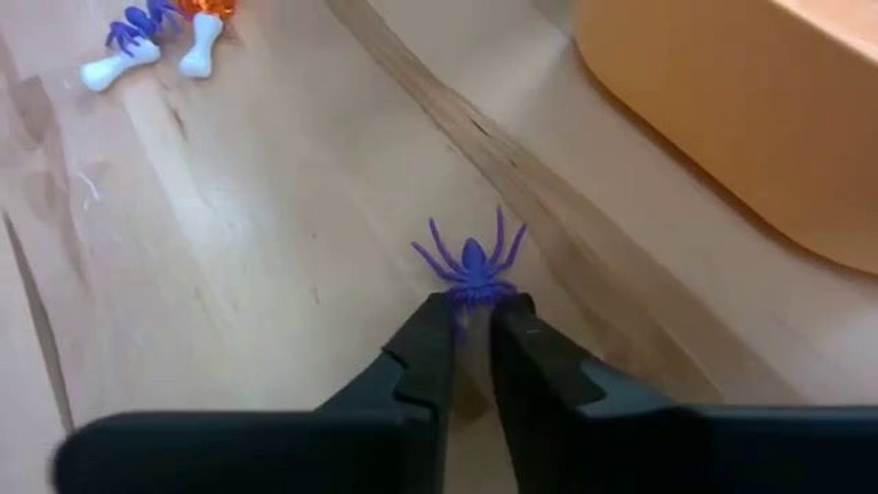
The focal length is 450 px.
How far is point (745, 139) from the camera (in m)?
0.104
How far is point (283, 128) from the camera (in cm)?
13.8
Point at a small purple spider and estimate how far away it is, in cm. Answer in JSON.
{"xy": [144, 21], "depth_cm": 15.2}
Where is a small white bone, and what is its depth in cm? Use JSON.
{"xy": [99, 73], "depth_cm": 14.5}
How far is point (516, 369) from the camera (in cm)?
8.3
